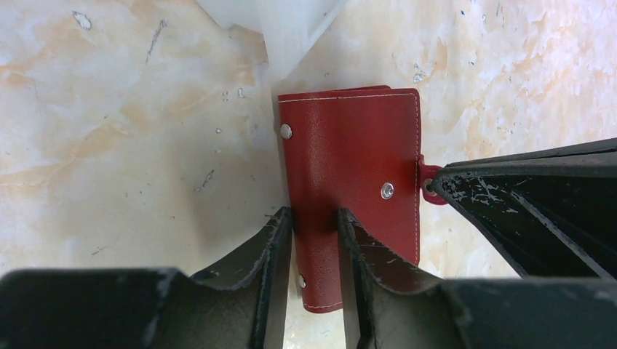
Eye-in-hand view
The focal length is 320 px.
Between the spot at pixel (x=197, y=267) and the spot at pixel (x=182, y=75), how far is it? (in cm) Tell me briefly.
Best guess: 8.0 centimetres.
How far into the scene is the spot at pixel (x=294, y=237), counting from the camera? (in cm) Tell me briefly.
15.5 centimetres or so.
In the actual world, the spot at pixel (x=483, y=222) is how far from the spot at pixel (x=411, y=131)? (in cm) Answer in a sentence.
I get 5.7 centimetres.
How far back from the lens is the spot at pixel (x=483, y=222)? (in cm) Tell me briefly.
13.7 centimetres, roughly.
